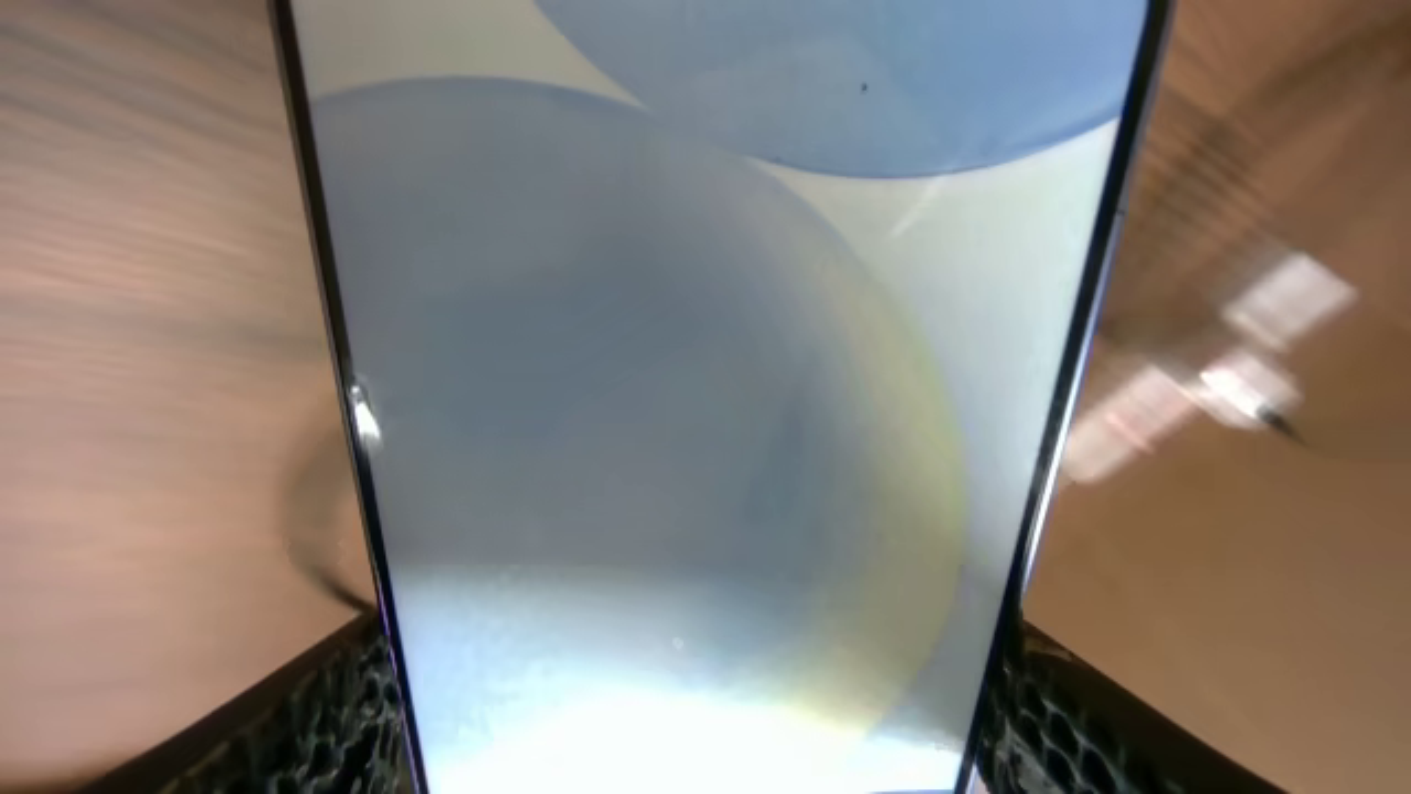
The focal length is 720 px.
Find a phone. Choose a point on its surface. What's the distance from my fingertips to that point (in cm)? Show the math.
Where the fingertips would meet: at (700, 652), depth ≈ 9.5 cm
Phone: at (713, 228), depth ≈ 6.8 cm
Ahead = object depth − fingertip depth = 6.8 − 9.5 = -2.7 cm
Right of the fingertips ≈ 0.1 cm
Down from the fingertips ≈ -5.0 cm
Distance = √(ahead² + right² + down²) = √((-2.7)² + 0.1² + (-5.0)²) = 5.7 cm
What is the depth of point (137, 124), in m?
0.134
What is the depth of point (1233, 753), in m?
0.777
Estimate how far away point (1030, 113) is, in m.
0.063
